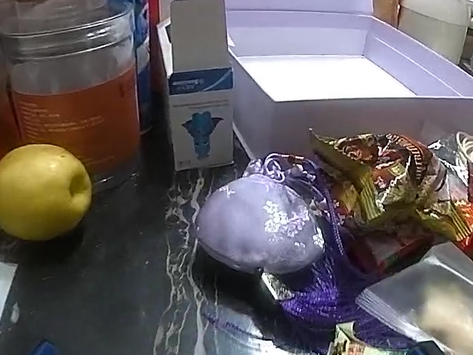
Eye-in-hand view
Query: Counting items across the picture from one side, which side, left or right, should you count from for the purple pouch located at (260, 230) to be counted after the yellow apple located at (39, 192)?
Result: left
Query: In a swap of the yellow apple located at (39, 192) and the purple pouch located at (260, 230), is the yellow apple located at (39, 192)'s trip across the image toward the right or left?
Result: right
